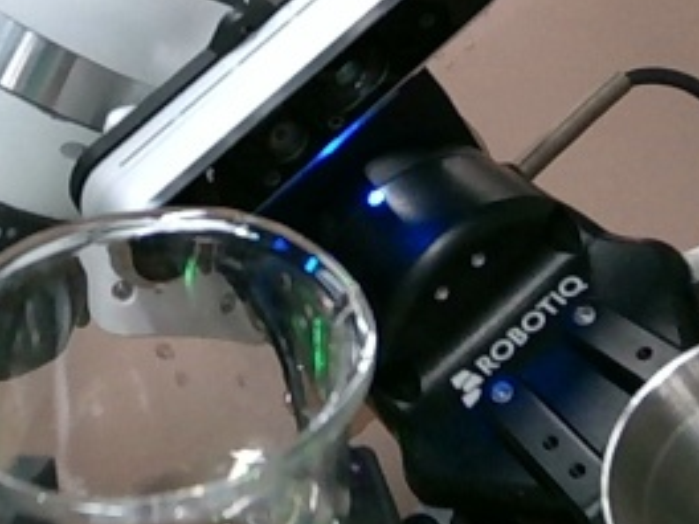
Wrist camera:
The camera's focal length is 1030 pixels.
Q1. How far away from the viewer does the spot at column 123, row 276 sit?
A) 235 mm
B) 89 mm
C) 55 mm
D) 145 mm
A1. D

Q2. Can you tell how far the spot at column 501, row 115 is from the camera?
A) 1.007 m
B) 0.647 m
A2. B

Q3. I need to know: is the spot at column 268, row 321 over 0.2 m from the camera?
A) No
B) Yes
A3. A

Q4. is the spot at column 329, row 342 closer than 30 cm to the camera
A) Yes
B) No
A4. A

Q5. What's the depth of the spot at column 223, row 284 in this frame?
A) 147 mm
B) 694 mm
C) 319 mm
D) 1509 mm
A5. A

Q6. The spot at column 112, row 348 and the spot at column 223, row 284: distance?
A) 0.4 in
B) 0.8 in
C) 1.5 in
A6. B

